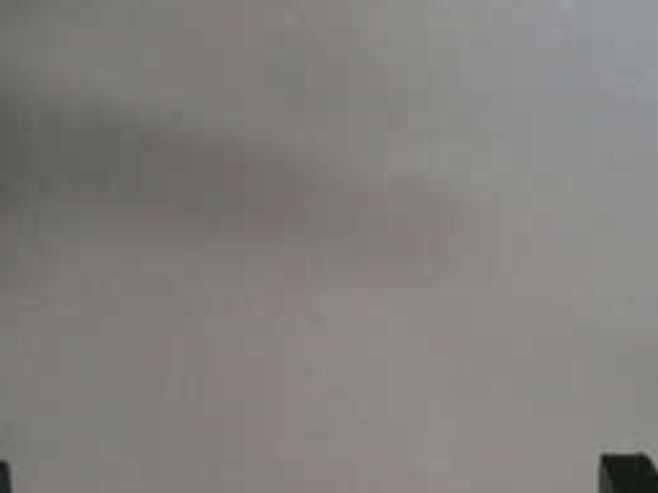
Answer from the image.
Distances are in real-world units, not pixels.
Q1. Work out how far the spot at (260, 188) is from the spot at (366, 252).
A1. about 42 millimeters

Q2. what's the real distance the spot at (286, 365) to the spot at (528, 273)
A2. about 90 millimeters

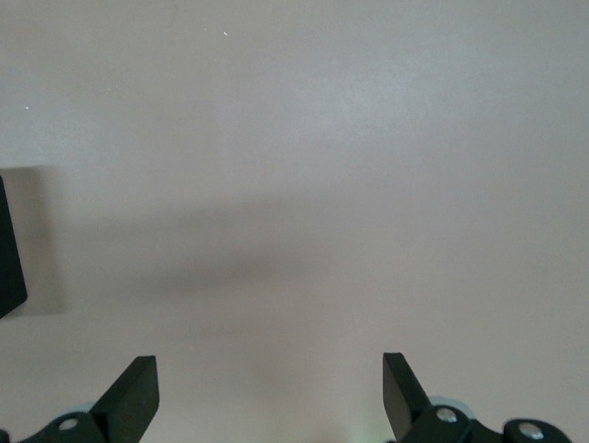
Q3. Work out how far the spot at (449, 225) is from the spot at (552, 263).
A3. about 183 millimeters

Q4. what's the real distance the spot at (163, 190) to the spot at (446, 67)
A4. about 480 millimeters

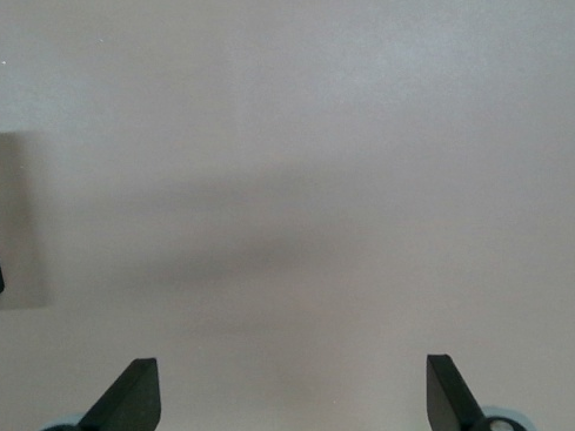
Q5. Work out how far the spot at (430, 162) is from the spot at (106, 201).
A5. about 452 millimeters

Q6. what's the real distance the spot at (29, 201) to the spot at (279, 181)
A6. about 357 millimeters

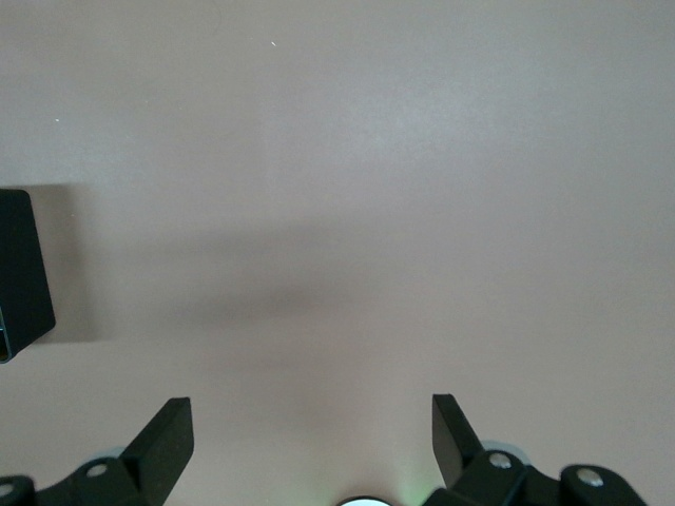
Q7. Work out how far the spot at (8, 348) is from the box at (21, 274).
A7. about 105 millimeters

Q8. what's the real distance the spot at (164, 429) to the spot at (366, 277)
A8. about 514 millimeters

